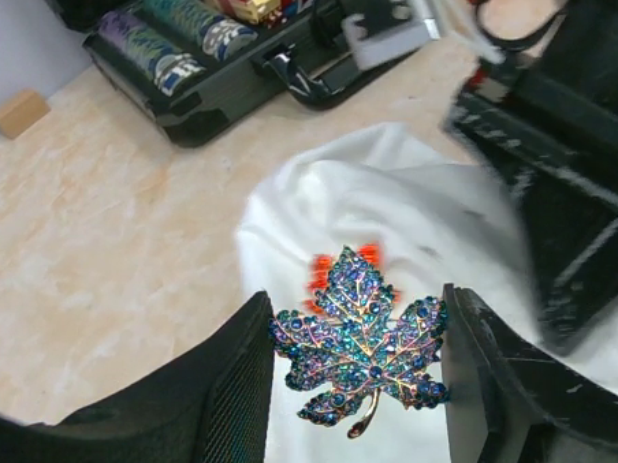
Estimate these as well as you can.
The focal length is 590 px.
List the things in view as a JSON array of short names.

["black gripper fingers", "jewelled leaf brooch", "white cloth", "red-orange patch", "black case", "colourful cylinders", "dark object on the right", "small tan block", "beige surface"]

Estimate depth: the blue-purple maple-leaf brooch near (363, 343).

approx. 13 cm

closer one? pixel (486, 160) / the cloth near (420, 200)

pixel (486, 160)

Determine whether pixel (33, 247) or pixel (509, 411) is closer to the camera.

pixel (509, 411)

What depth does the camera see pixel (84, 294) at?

approx. 44 cm

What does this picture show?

A black gripper holds a jewelled leaf-shaped brooch over a white cloth on a beige surface, with a black case of colourful cylinders behind it and a dark object to the right.

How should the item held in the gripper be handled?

Hold it gently by its edges so the small stones don't come loose and the thin stem doesn't bend.

